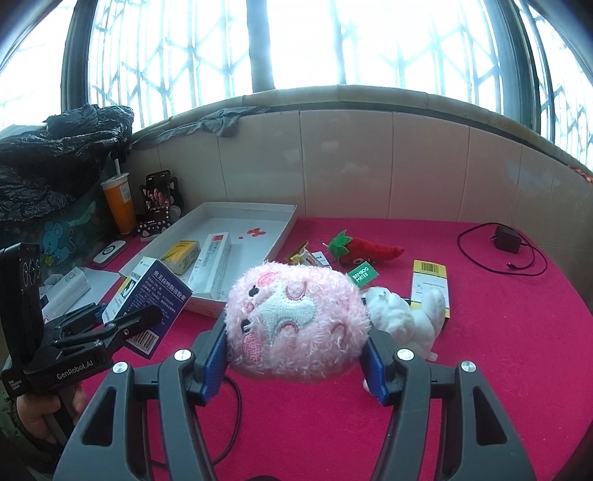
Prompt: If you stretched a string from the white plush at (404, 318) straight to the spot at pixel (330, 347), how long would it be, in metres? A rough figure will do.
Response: 0.13 m

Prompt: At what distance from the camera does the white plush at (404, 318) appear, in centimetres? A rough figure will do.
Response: 18 cm

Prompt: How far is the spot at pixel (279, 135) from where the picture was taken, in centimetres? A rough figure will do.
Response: 45 cm

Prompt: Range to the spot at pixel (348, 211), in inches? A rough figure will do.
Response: 20 in

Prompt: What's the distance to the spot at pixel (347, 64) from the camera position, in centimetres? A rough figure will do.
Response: 46 cm

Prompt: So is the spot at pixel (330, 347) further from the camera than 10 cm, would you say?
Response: nope

